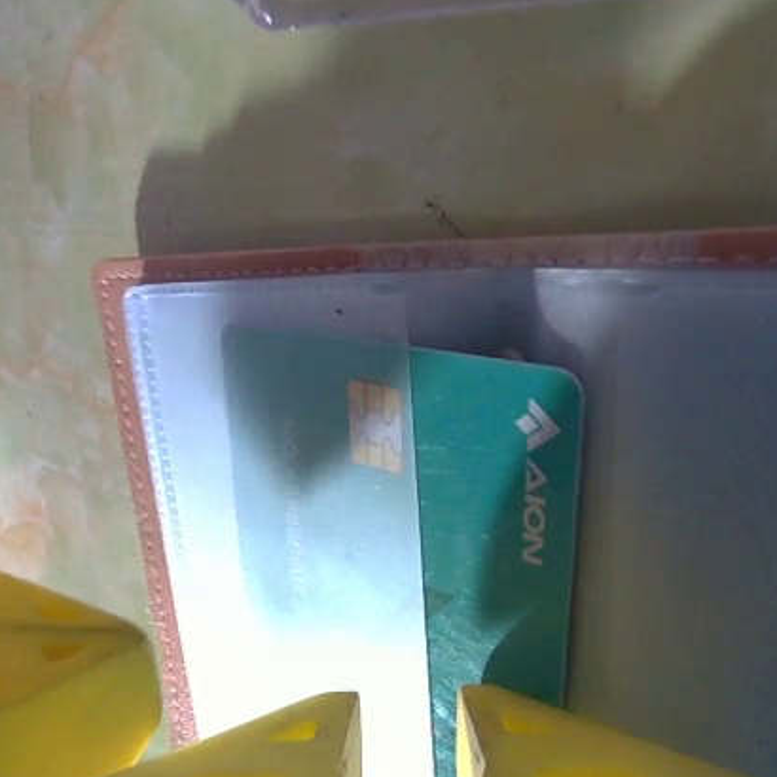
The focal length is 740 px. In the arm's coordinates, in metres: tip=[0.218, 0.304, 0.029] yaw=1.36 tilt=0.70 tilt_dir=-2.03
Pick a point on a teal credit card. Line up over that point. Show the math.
Teal credit card: pixel (514, 529)
Spot straight below the gripper: (447, 693)
Error right in the image ≈ 0.010 m
Error up in the image ≈ 0.026 m
Image right, in the arm's axes = (cos(yaw), sin(yaw)) = (cos(1.36), sin(1.36)) = (0.209, 0.978)
Image up, in the arm's axes = (-sin(yaw), cos(yaw)) = (-0.978, 0.209)
Move = error right · image right + error up · image up = 0.010 · (0.209, 0.978) + 0.026 · (-0.978, 0.209) = (-0.023, 0.015) m
New position = tip + move = (0.218, 0.304) + (-0.023, 0.015) = (0.195, 0.319) m
Distance to move = √((-0.023)² + 0.015²) = 0.027 m
Lined up before moving (within 0.02 m)? 0.027 ≥ 0.02, so no
